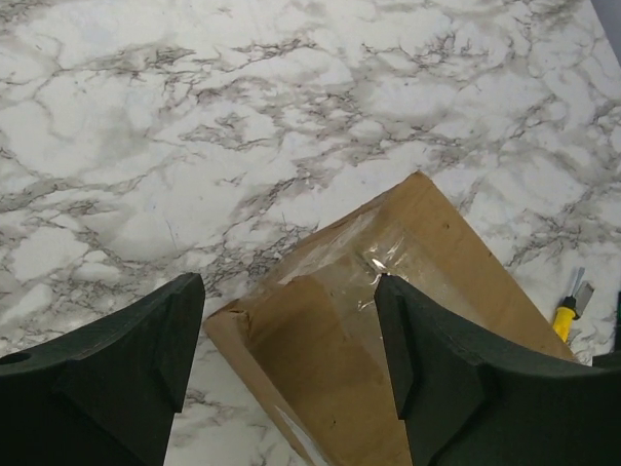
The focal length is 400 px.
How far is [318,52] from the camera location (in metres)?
0.473

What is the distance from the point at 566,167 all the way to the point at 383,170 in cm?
29.0

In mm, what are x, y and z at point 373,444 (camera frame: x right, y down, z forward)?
(28, 95, 179)

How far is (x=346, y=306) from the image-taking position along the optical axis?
18.8 centimetres

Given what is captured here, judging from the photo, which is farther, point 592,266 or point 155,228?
point 592,266

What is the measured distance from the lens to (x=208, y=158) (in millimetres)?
402

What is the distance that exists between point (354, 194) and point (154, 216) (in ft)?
0.684

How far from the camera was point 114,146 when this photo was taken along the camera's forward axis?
37.7cm

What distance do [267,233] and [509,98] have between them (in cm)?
40.0

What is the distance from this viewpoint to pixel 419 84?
510 millimetres

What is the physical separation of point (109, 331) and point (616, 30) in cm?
87.3

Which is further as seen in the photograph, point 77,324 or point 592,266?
point 592,266

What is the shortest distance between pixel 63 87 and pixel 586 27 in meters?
0.759

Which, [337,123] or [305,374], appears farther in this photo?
[337,123]

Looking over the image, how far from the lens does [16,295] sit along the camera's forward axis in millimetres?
325

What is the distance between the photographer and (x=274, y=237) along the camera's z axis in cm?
40.5

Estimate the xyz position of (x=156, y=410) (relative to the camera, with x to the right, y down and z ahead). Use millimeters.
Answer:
(-40, 46, 103)

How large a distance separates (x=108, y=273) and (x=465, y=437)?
34.6cm

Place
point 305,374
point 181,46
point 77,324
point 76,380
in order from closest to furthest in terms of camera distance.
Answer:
point 76,380 → point 305,374 → point 77,324 → point 181,46

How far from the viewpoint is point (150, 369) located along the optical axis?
0.326 feet

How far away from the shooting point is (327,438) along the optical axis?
177 mm

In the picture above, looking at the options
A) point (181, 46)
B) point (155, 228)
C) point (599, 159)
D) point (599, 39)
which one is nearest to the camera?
point (155, 228)

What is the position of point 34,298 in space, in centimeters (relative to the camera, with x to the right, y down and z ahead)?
(-22.9, 5.4, 32.9)
